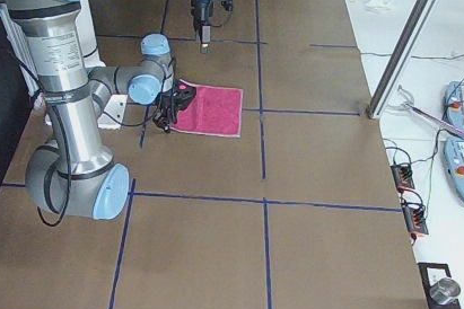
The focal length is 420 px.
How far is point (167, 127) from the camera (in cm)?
134.5
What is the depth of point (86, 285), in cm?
108.4
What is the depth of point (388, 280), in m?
1.092
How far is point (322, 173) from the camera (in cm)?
130.5
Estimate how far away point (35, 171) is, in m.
0.878
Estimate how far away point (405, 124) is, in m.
1.575
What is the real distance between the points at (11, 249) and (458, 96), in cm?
170.7
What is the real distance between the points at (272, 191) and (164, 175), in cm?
33.6
